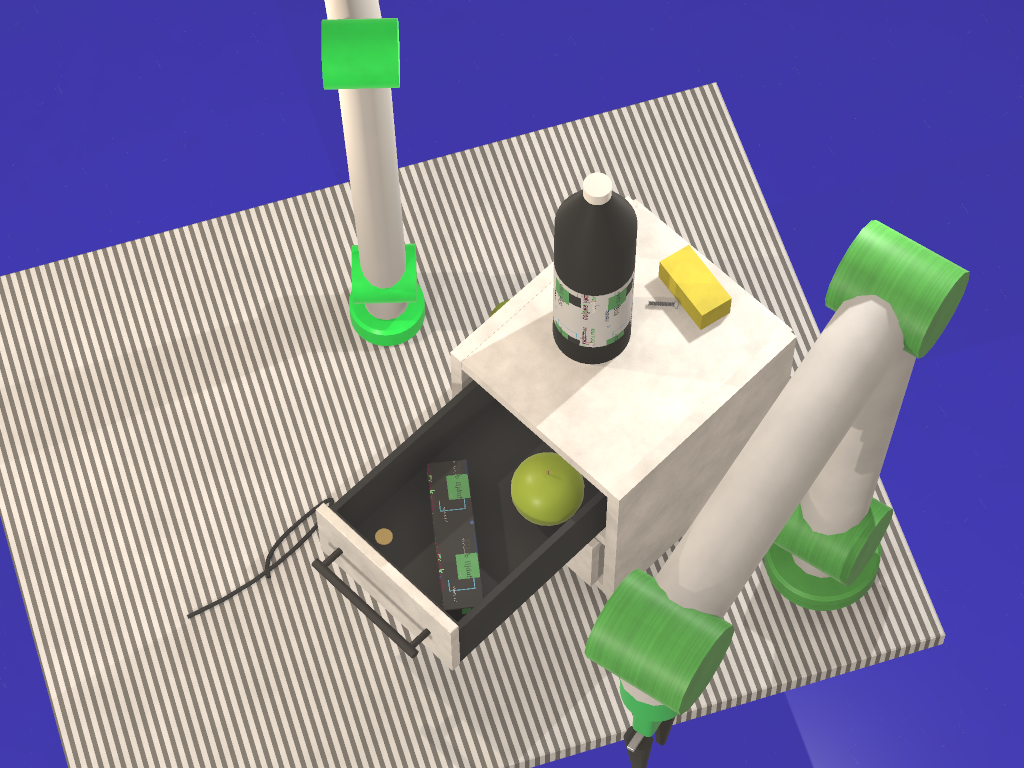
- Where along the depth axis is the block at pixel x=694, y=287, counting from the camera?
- The depth is 3.57m.
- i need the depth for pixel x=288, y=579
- It's 3.73m away.
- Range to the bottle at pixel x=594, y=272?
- It's roughly 3.38m from the lens.
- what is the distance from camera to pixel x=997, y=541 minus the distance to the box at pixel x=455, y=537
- 0.96m behind.
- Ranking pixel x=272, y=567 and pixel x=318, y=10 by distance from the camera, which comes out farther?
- Farther: pixel x=318, y=10
